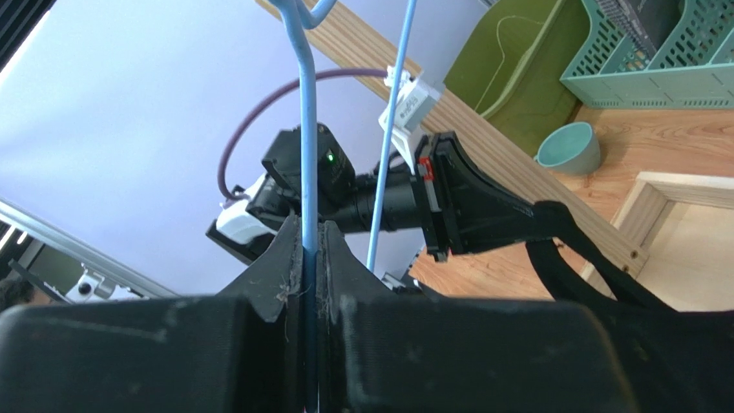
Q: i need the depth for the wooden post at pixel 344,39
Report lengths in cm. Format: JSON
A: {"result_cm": 40.2}
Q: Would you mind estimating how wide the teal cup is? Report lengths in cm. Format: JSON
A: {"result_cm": 9.3}
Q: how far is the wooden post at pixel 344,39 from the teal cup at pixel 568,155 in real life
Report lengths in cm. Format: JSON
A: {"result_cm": 52.0}
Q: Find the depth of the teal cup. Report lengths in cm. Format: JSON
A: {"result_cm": 71.0}
